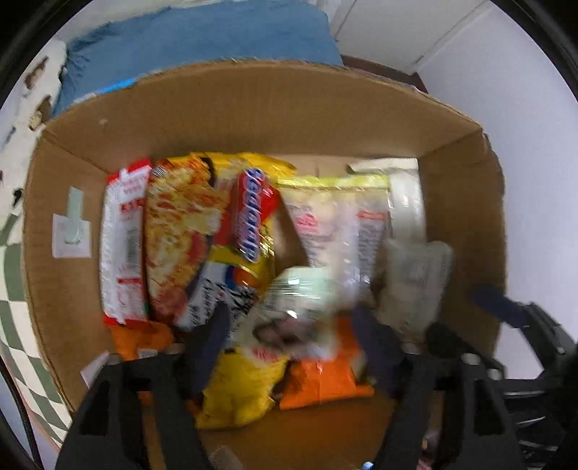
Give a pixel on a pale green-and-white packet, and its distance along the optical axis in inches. [300, 300], 5.5 inches
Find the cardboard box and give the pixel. [253, 109]
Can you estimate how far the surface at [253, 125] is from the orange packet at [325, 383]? 7.5 inches
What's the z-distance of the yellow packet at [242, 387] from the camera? 5.2 inches
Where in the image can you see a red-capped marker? Not in the image
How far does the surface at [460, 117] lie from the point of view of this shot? 4.2 inches
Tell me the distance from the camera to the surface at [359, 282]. 6.0 inches
